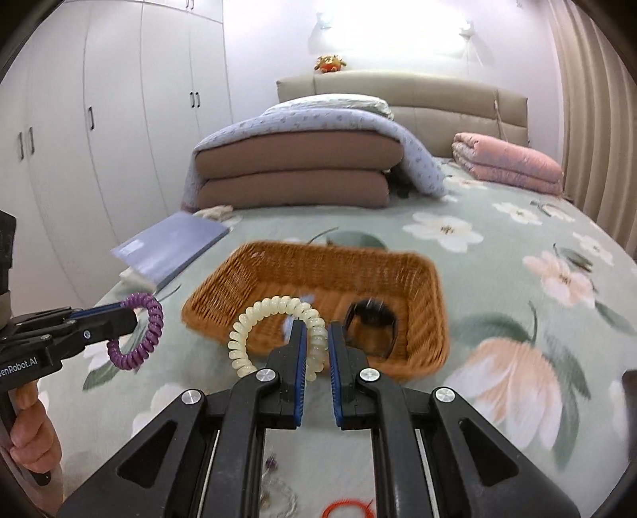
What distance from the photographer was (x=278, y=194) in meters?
0.663

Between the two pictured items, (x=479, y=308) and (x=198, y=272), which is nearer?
(x=479, y=308)

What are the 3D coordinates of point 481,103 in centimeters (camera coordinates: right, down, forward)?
(110.4, -108.4, 108.8)

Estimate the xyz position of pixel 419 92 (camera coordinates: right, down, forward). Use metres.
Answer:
(0.658, -1.119, 1.192)

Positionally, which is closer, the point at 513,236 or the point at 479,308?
the point at 479,308

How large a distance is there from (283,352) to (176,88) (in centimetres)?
177.1

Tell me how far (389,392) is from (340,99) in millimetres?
1268

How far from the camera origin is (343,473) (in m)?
0.151

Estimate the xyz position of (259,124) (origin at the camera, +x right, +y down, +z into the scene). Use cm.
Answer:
(-16.1, -39.2, 58.6)

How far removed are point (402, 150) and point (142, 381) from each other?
2.388 feet

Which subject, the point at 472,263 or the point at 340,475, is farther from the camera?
the point at 472,263

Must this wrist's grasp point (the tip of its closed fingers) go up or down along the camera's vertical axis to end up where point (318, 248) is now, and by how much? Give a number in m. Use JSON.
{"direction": "up", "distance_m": 0.061}

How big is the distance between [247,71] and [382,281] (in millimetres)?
2090

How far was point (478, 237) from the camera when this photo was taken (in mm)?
460

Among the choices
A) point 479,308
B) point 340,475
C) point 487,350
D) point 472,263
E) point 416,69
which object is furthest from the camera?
point 416,69

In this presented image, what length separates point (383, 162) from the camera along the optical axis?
1.980 ft

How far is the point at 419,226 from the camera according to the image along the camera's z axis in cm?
52.0

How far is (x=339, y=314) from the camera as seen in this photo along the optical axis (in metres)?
0.301

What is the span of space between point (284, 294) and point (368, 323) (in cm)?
13.1

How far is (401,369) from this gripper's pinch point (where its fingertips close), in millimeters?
93

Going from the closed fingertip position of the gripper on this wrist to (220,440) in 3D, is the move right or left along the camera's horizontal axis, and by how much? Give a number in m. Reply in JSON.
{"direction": "left", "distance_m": 0.026}

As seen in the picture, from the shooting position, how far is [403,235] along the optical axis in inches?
19.37

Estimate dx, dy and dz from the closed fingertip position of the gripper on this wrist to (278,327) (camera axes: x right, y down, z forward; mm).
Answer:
(-48, 38, 157)

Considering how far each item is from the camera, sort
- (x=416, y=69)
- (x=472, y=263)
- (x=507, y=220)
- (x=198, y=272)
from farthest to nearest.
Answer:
(x=416, y=69), (x=507, y=220), (x=198, y=272), (x=472, y=263)

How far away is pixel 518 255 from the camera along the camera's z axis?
1.273ft

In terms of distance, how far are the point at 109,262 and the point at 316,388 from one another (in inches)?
48.29

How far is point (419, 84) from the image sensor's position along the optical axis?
1158mm
